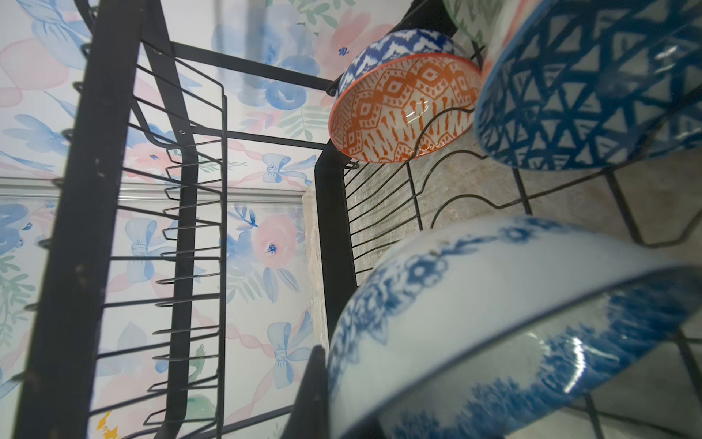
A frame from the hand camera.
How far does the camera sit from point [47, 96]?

I'd estimate 340 mm.

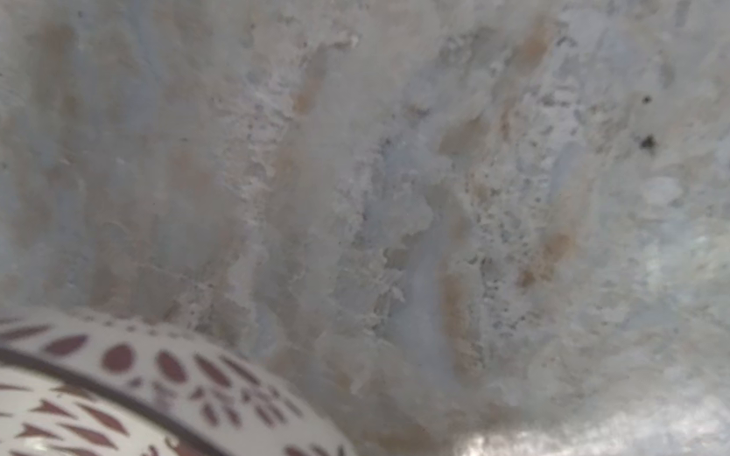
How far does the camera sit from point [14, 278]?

I'd estimate 133 mm.

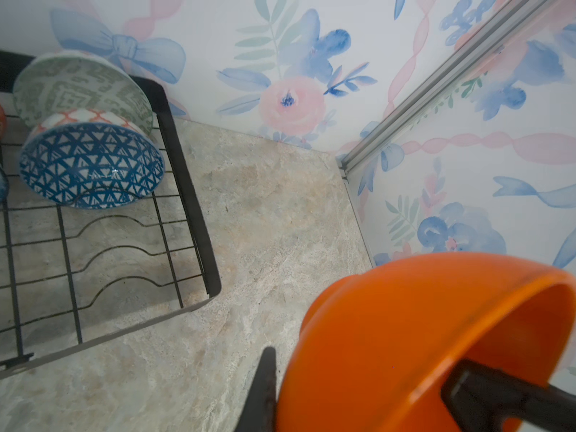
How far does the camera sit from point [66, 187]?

I'd estimate 262 mm.

